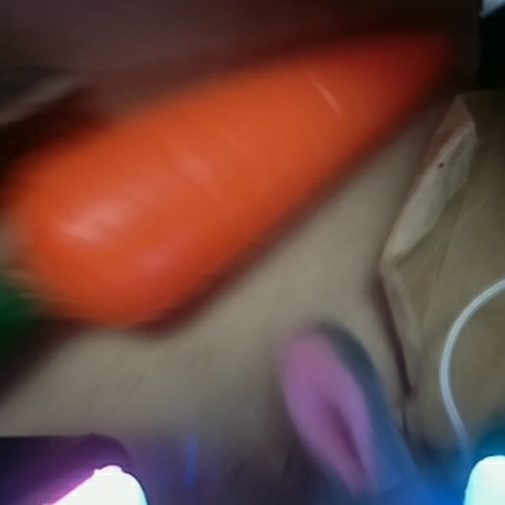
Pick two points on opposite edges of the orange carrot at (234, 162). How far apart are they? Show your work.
Physical span ≈ 3.0 cm
Endpoints: (200, 84), (266, 235)
Apparent span = √((266 - 200)² + (235 - 84)²) = 165 px
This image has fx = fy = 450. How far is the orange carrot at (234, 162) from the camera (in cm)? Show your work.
Distance from the camera = focal length · physical span / apparent span = 450 · 3.0 / 165 = 8.2 cm
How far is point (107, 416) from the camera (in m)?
0.083
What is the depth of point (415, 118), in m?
0.095
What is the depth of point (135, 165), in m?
0.073
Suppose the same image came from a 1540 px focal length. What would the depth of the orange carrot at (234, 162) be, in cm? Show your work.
Distance from the camera = focal length · physical span / apparent span = 1540 · 3.0 / 165 = 28.0 cm
